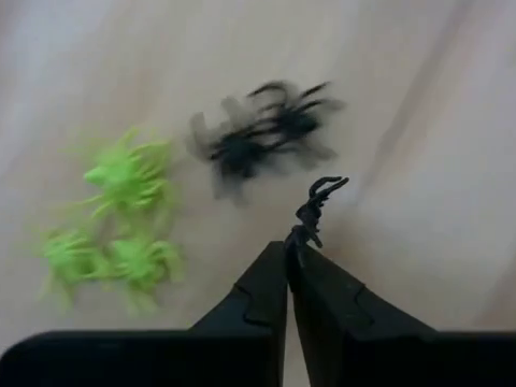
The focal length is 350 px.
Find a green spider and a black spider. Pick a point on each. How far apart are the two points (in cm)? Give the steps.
Green spider: pixel (145, 258), depth ≈ 11.4 cm
Black spider: pixel (291, 123), depth ≈ 11.8 cm
Difference in the image plane ≈ 6.6 cm
Depth difference = 11.8 - 11.4 = 0.4 cm
Total distance = √(difference in the image plane² + depth difference²) = √(6.6² + 0.4²) = 6.6 cm
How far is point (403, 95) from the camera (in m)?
0.119
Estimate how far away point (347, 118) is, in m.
0.118
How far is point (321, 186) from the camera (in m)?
0.117
